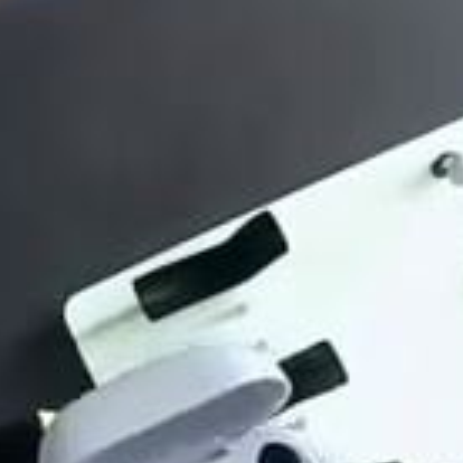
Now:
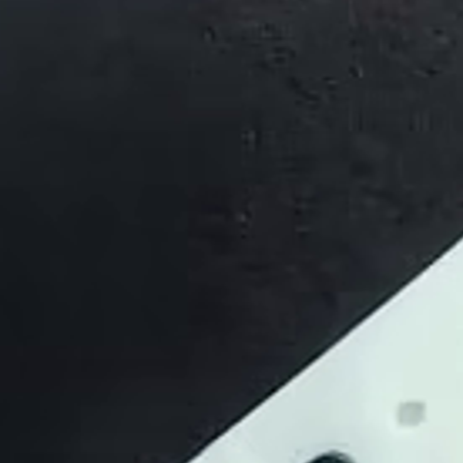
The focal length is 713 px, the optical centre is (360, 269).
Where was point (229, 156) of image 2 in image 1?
[413, 51]
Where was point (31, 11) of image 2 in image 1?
out of view
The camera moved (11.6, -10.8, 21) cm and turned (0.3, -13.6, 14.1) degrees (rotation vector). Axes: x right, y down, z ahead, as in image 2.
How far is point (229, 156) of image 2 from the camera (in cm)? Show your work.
In image 1: (413, 51)
Lens distortion: too large to triangulate
Depth ≈ 15.6 cm
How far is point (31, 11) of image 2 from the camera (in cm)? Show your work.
In image 1: out of view, so can't triangulate
Depth ≈ 17.0 cm
